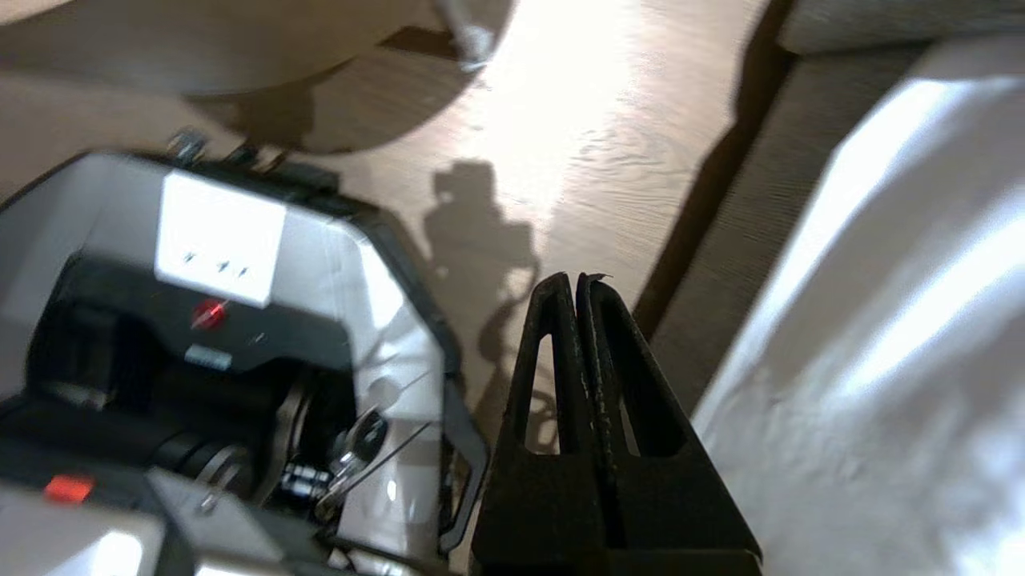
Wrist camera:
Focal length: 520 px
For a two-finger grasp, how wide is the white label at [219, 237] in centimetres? 11.7 cm.
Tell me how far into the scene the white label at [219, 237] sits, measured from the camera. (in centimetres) 50.1 cm.
